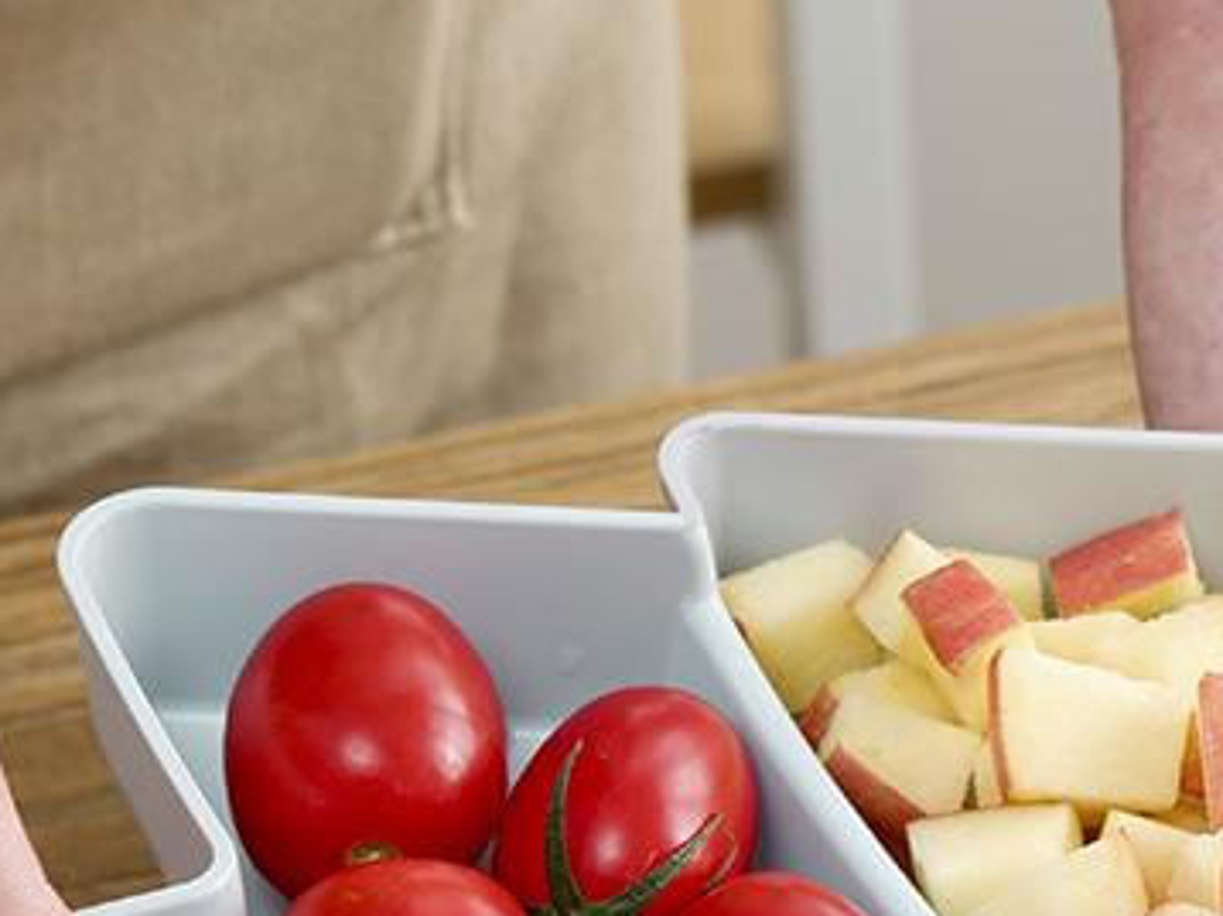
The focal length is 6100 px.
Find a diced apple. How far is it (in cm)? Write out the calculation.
Location: (1081, 733)
Endpoints: (992, 695), (1180, 777)
Apparent size = √((1180 − 992)² + (777 − 695)²) = 205 px
Actual size ≈ 2.6 cm
Distance = focal length × actual size ÷ apparent size = 6100 × 2.6 ÷ 205 = 77.4 cm
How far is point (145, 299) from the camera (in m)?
1.017
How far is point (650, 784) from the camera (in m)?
0.752
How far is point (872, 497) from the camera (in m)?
0.819
